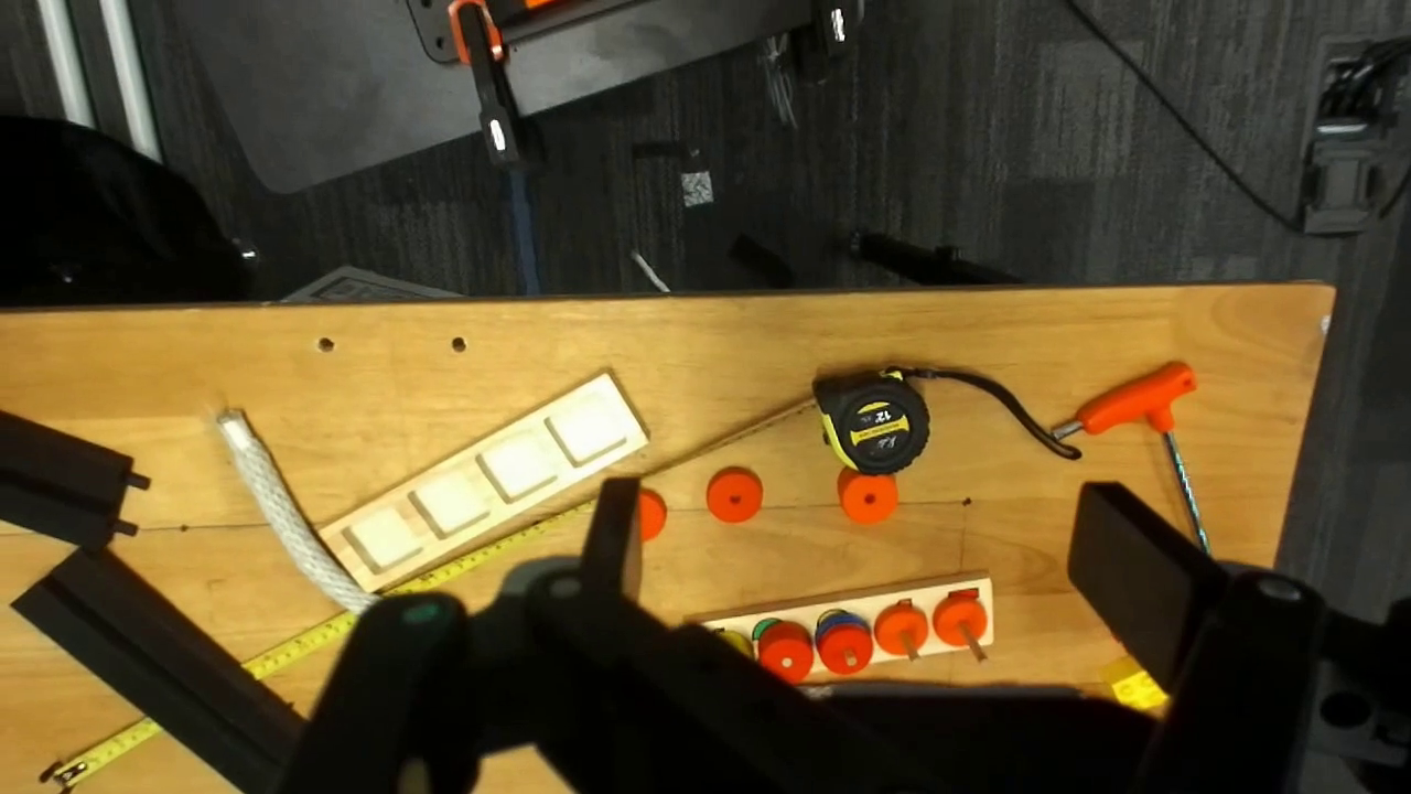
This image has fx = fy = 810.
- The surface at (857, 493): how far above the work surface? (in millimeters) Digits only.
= 20
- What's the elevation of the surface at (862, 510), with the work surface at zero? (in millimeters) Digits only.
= 20
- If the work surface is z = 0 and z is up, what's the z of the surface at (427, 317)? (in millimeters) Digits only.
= 0
